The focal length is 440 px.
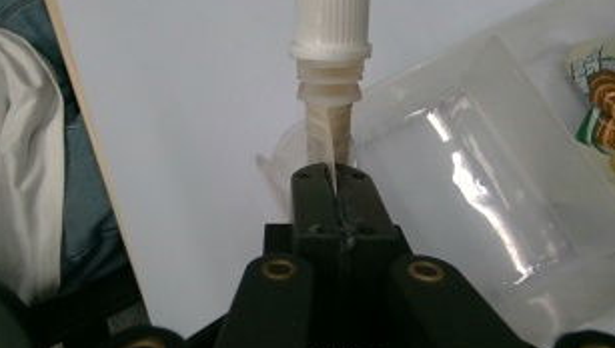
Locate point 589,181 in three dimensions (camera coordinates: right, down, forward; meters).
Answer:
(0.143, 0.003, 0.227)

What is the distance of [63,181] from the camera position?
1.335 ft

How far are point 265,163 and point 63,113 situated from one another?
0.861 ft

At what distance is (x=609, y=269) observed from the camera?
257 mm

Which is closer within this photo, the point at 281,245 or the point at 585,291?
the point at 281,245

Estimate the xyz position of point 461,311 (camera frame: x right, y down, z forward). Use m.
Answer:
(0.022, 0.019, 0.063)

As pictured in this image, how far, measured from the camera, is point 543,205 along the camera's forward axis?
270mm

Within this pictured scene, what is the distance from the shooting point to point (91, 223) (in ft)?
1.33

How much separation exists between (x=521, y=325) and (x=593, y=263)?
0.06 metres

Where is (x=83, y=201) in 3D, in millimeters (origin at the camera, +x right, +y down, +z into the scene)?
(-214, 26, 405)

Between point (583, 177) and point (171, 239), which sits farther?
point (171, 239)

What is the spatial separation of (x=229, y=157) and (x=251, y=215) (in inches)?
1.72

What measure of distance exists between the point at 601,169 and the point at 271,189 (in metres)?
0.19

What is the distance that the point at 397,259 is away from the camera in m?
0.08

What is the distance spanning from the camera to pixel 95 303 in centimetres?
46.8

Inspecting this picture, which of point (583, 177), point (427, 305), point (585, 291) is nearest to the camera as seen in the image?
point (427, 305)

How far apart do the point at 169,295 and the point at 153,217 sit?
0.05 metres

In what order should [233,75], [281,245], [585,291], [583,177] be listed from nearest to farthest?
[281,245] → [583,177] → [585,291] → [233,75]

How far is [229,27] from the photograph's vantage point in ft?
1.06

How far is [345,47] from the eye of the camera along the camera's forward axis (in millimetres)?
104

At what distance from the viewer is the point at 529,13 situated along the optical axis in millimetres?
308

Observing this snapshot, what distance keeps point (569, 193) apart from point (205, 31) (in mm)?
264
